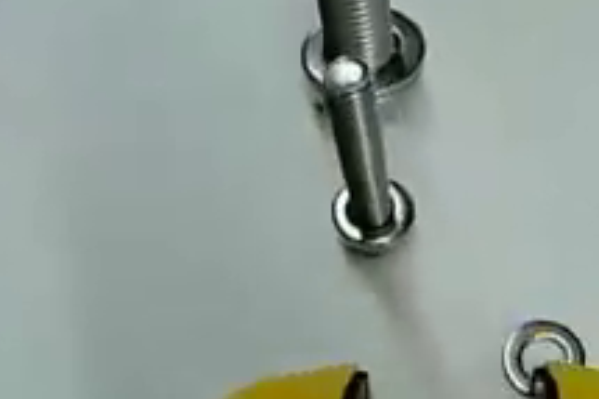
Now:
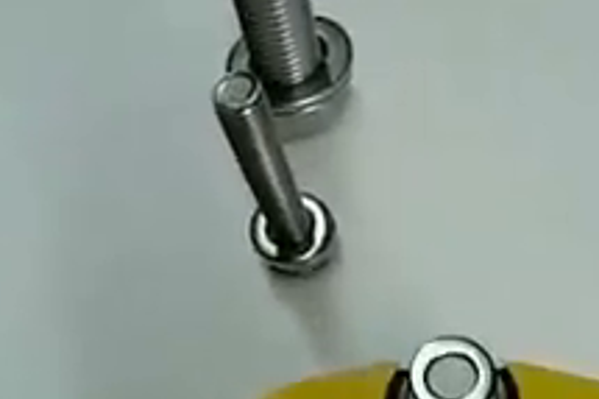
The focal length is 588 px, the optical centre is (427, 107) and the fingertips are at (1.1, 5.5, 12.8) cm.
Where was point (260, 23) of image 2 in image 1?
[340, 15]
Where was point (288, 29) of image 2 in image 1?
[367, 21]
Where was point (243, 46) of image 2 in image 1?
[320, 36]
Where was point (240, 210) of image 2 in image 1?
[318, 195]
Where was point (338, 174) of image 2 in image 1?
[408, 161]
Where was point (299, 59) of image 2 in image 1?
[375, 51]
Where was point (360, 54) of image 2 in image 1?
[428, 48]
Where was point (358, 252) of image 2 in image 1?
[431, 236]
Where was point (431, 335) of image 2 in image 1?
[519, 321]
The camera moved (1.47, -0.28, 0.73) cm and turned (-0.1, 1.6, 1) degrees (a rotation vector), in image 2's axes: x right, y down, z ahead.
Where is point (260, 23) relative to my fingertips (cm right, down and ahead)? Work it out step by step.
Match in image 1: (340, 15)
Lens distortion: too large to triangulate
Depth by eye ≈ 14.0 cm
Right of the camera ≈ -4.1 cm
Down from the camera ≈ -2.1 cm
From the fingertips = (right, down, depth) − fingertips = (-4.1, -2.1, 14.0) − (1.1, 5.5, 12.8) = (-5.2, -7.6, 1.2) cm
Would closing now pinch that exact spot? no
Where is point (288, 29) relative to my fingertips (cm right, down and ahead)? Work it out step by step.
Match in image 1: (367, 21)
Lens distortion: small
Corrected for the turn = (367, 21) rotated by (0.1, -1.6, -1) degrees = (349, 21)
Shift in x = 349 − 288 = 61 px
Pixels from centre = 349 − 427 = -78 px
Depth = (focal length × move right − pixels from centre × move ahead) / shift = (588 × 1.47 − (-78) × 0.73) / 61 = (864.36 − (-56.94)) / 61 = 921.3 / 61 = 15.1 cm
Right of the camera ≈ -3.7 cm
Down from the camera ≈ -2.1 cm
From the fingertips = (right, down, depth) − fingertips = (-3.7, -2.1, 15.1) − (1.1, 5.5, 12.8) = (-4.8, -7.6, 2.3) cm
Would closing now pinch that exact spot? no
